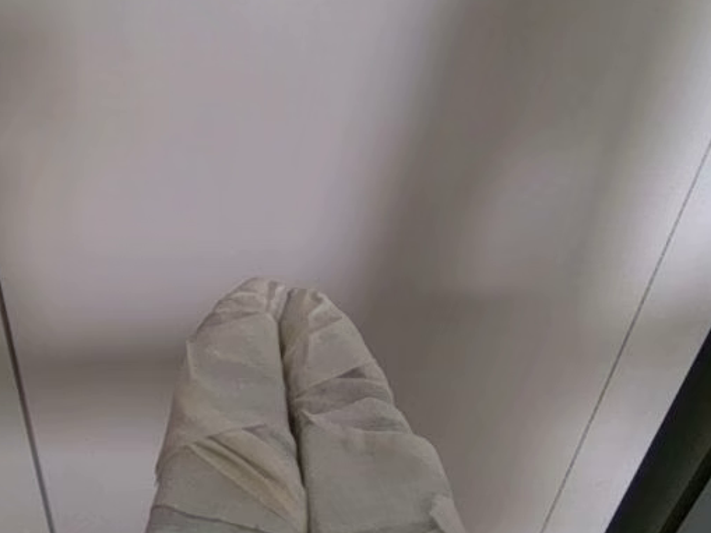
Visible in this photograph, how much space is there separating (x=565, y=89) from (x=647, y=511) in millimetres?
519

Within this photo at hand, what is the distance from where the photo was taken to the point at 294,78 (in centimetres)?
53.0

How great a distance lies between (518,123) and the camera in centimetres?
59.1

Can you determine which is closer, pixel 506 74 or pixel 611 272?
pixel 506 74

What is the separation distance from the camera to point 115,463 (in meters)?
0.71

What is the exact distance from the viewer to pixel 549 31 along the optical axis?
0.56 m

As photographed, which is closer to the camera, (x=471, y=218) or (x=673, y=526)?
(x=471, y=218)

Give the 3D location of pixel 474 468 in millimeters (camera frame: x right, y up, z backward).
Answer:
(98, -177, -818)

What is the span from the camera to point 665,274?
710 mm

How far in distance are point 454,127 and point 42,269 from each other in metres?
0.27

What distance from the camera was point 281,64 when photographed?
0.52 metres

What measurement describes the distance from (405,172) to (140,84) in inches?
6.94

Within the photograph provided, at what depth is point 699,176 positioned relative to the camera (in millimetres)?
656

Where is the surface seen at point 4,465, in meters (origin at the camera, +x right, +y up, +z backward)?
(-0.277, -0.155, -0.677)

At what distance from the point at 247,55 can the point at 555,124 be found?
0.20m

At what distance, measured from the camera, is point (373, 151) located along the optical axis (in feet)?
1.89

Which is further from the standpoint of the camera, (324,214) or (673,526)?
(673,526)

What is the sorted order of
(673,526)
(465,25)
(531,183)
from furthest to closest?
(673,526) > (531,183) > (465,25)

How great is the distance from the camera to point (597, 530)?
3.053ft

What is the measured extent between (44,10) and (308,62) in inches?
5.73

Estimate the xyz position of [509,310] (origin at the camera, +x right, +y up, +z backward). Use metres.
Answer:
(0.106, -0.033, -0.698)

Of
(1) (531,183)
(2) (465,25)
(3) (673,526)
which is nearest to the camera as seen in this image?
(2) (465,25)

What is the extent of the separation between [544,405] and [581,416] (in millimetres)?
41
